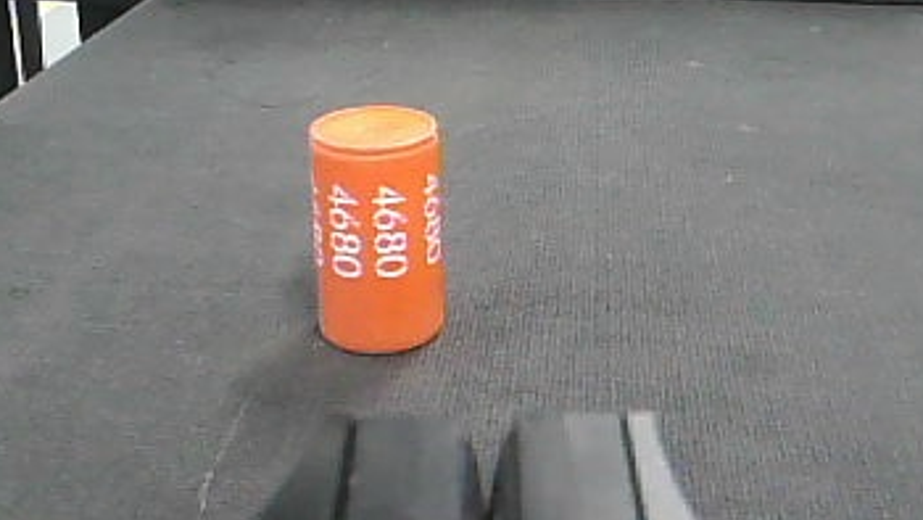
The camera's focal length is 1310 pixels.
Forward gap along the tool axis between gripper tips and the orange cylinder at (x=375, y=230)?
12.0 inches
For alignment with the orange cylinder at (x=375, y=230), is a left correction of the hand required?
yes
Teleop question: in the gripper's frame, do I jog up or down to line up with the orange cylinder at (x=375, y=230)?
down
